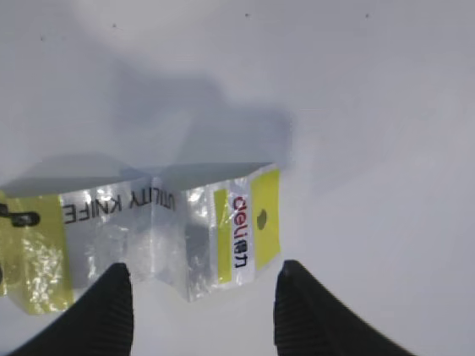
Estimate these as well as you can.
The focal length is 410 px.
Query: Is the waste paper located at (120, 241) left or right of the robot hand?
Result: left
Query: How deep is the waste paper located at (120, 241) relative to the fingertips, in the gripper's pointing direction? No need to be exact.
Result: 22 millimetres
